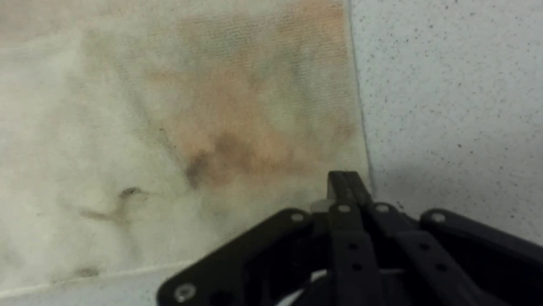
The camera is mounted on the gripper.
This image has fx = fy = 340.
Q1. How far is the spot at (44, 183) from where the picture was taken, in m? A rough figure will do.
A1. 0.22 m.

Q2. what is distance of the spot at (411, 117) to the camera
Measure in m. A rough figure will do.
A2. 0.22 m.

Q3. Along the viewing direction, how far away is the spot at (247, 246), in m? A rough figure will do.
A3. 0.10 m.

Q4. I need to know which of the spot at (321, 300) and the spot at (312, 96) is farther from the camera.
A4. The spot at (312, 96).

